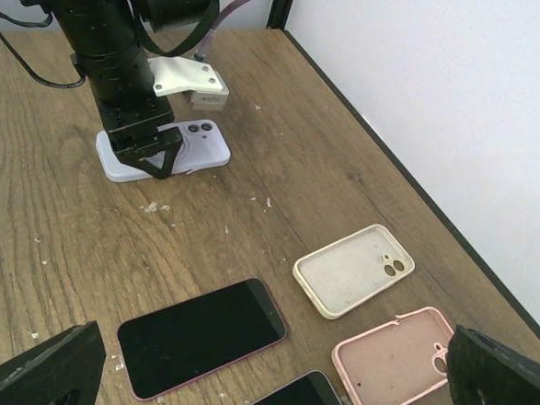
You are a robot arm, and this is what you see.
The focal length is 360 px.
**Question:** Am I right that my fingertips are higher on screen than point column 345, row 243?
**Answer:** No.

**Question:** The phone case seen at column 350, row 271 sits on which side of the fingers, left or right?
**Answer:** It's right for the phone case seen at column 350, row 271.

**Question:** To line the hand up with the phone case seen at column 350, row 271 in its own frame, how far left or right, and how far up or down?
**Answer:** The gripper should go 3.3 inches to the right and 6.3 inches down.

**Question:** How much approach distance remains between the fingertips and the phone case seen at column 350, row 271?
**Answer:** Something like 11.3 inches.

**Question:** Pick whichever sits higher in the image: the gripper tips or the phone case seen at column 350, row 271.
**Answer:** The phone case seen at column 350, row 271 is higher in the image.

